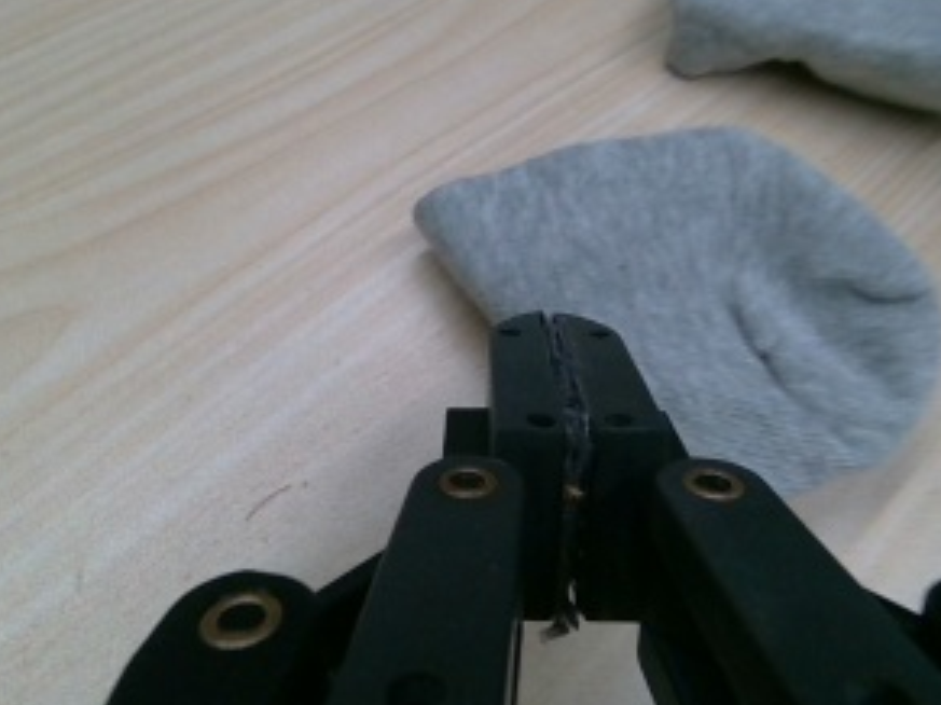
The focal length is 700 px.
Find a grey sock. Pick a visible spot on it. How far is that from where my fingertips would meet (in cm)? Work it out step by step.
Where the fingertips would meet: pixel (548, 386), depth ≈ 11.4 cm
Grey sock: pixel (677, 234), depth ≈ 14.5 cm
Forward = object depth - fingertip depth = 14.5 - 11.4 = 3.1 cm
Right of the fingertips ≈ 2.9 cm
Down from the fingertips ≈ -2.9 cm
Distance = √(forward² + right² + down²) = √(3.1² + 2.9² + (-2.9)²) = 5.1 cm
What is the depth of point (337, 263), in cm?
15.2
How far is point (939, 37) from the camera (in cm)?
16.7
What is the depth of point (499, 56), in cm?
19.0
